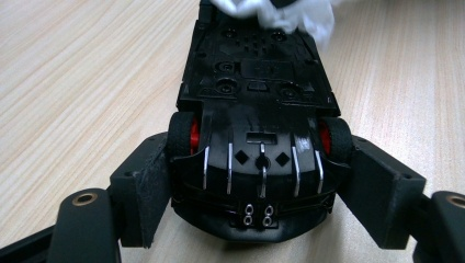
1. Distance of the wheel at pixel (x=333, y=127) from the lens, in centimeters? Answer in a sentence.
The wheel at pixel (x=333, y=127) has a depth from the camera of 7.9 centimeters.
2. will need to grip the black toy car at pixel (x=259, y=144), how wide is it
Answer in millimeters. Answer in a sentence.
To grasp the black toy car at pixel (x=259, y=144), the gripper must open about 60 millimeters.
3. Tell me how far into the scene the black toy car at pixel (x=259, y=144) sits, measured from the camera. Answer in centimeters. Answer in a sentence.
The distance from the camera to the black toy car at pixel (x=259, y=144) is 7.4 centimeters.
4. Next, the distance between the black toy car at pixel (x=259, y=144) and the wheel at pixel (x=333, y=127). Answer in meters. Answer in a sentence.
The real-world distance between the black toy car at pixel (x=259, y=144) and the wheel at pixel (x=333, y=127) is approximately 0.027 meters.
